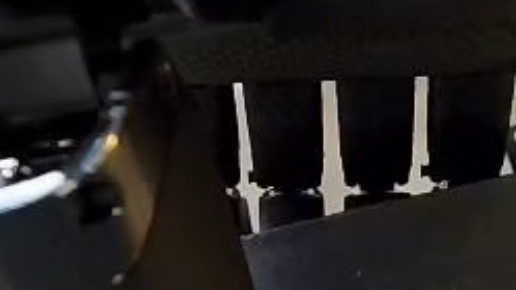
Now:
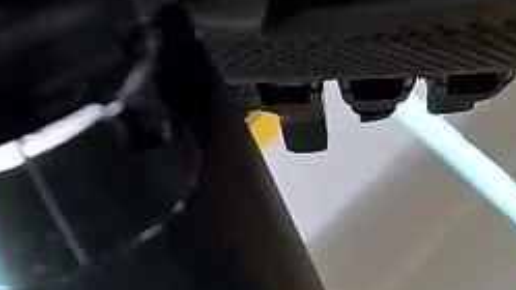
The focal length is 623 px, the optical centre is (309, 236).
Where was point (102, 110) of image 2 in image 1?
moved
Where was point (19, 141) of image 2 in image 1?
moved
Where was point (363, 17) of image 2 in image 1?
on the gripper
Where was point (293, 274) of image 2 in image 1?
on the gripper
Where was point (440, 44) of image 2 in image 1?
on the gripper
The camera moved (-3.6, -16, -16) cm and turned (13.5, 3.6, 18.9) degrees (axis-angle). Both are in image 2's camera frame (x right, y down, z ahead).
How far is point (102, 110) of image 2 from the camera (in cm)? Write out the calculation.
Match in image 1: it moved, so can't triangulate
Depth ≈ 5.5 cm
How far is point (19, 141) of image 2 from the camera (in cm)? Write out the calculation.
Match in image 1: it moved, so can't triangulate
Depth ≈ 5.5 cm
